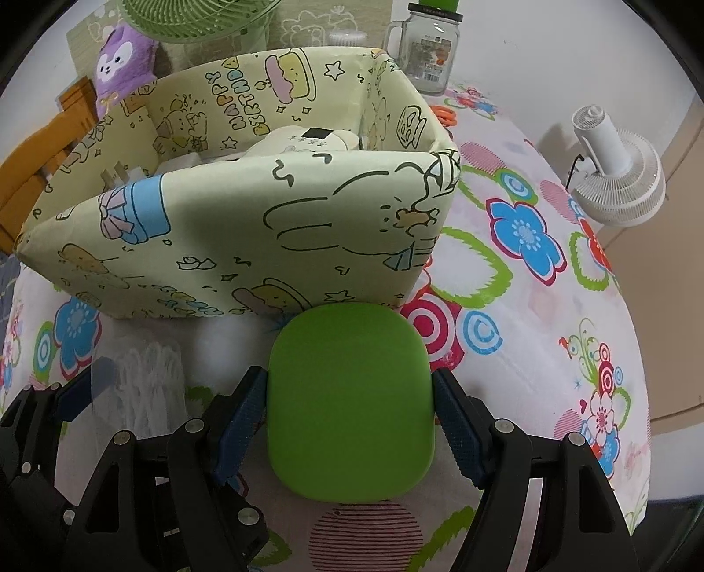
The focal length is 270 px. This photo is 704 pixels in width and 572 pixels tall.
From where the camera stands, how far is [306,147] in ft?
0.482

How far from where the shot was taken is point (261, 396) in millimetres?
106

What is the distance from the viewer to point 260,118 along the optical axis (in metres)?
0.161

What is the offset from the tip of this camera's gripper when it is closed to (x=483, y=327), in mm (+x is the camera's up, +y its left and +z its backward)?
(21, -78, -18)

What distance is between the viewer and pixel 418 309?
0.492 feet

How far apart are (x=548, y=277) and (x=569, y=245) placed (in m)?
0.061

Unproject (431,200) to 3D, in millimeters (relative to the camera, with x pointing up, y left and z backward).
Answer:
(28, -23, -70)

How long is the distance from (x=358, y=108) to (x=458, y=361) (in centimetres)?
18.3

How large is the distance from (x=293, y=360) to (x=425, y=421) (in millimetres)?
63

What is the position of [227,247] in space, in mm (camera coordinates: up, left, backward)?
(17, 39, -80)

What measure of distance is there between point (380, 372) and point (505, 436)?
59 mm

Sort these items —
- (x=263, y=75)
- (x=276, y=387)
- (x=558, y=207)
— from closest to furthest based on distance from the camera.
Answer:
(x=276, y=387) → (x=263, y=75) → (x=558, y=207)

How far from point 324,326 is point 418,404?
0.178 feet

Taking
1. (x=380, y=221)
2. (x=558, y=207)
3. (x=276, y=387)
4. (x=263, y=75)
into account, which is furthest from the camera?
(x=558, y=207)

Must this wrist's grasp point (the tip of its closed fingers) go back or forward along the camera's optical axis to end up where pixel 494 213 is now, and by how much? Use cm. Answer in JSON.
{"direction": "forward", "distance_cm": 5.9}

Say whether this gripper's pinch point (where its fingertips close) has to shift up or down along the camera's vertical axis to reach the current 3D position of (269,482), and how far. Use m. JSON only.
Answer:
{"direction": "down", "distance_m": 0.053}

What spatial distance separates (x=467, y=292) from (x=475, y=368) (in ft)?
0.155

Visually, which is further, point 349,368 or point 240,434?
point 349,368

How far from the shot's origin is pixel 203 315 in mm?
131

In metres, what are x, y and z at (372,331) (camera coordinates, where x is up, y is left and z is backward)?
(-0.013, -0.010, -0.121)

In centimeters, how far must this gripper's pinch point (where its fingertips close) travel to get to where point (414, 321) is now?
4.6

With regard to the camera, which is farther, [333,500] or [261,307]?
[261,307]

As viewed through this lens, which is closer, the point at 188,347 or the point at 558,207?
the point at 188,347

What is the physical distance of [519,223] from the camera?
187 millimetres

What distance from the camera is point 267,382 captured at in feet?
0.375

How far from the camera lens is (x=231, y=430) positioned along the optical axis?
0.242ft

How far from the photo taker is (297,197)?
6.4 cm
